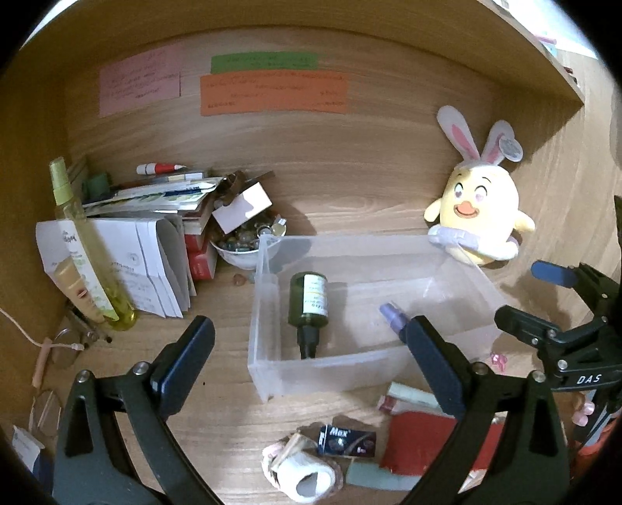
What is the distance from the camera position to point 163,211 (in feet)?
0.663

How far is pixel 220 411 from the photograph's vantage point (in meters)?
0.170

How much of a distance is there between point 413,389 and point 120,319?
1.110 feet

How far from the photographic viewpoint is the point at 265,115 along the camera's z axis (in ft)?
0.950

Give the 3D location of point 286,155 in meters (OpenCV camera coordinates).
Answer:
(-0.036, -0.141, 0.329)

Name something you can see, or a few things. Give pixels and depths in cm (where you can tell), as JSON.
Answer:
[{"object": "orange strip", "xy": [274, 93], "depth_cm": 27.3}, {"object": "wood-grain desk", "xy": [218, 392], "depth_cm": 18.6}, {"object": "small dark box", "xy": [345, 443], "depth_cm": 14.1}, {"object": "green strip", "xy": [264, 62], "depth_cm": 24.4}, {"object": "tall yellow-green spray bottle", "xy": [88, 248]}, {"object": "pink note", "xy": [138, 83], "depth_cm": 20.9}]

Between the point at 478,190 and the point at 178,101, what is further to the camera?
the point at 478,190

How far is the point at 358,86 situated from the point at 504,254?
330 millimetres

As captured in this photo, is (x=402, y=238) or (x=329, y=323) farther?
(x=402, y=238)

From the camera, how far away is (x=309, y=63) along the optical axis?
10.02 inches

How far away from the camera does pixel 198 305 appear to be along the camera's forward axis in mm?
276

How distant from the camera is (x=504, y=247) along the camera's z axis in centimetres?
27.3

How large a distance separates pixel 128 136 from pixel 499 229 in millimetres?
581

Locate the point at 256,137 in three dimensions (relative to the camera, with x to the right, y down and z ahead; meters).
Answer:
(-0.076, -0.161, 0.306)

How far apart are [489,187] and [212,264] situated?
1.394 ft

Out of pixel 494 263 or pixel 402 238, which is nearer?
pixel 402 238

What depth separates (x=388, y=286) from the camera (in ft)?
1.040

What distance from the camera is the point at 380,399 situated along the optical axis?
179mm
